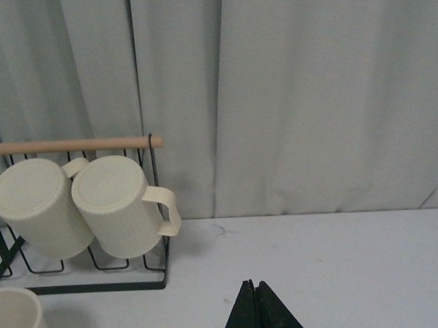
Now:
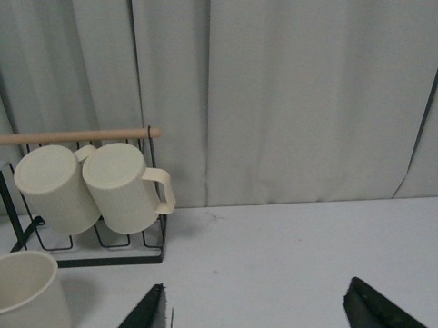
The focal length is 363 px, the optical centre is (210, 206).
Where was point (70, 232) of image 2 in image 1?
[60, 256]
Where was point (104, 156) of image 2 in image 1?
[98, 173]
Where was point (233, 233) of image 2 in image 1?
[245, 251]
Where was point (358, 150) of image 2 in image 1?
[386, 157]
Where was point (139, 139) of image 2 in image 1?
[138, 148]
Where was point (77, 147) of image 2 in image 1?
[67, 159]
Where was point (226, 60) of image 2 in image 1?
[240, 56]
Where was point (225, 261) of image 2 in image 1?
[237, 286]
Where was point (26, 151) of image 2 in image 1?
[10, 161]
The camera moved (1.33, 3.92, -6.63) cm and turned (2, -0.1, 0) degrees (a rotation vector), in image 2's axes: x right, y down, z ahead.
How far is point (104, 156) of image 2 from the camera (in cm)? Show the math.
Match in image 1: (98, 173)
Lens distortion: small
With the camera's turn undone = (98, 173) rotated by (-2, 0.1, 0) degrees = (99, 186)
Shift in y = 186 - 156 = 30 px
Pixels from centre = 186 - 206 = -20 px
Depth = (focal length · move down - pixels from centre · move ahead) / shift = (363 · 3.92 - (-20) · (-6.63)) / 30 = (1422.96 - 132.6) / 30 = 1290.36 / 30 = 43.0 cm
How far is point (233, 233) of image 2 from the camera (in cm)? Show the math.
Match in image 1: (245, 251)
Lens distortion: small
With the camera's turn undone = (245, 251) rotated by (-2, 0.1, 0) degrees = (246, 264)
Shift in y = 264 - 233 = 31 px
Pixels from centre = 264 - 206 = 58 px
Depth = (focal length · move down - pixels from centre · move ahead) / shift = (363 · 3.92 - 58 · (-6.63)) / 31 = (1422.96 - (-384.54)) / 31 = 1807.5 / 31 = 58.3 cm
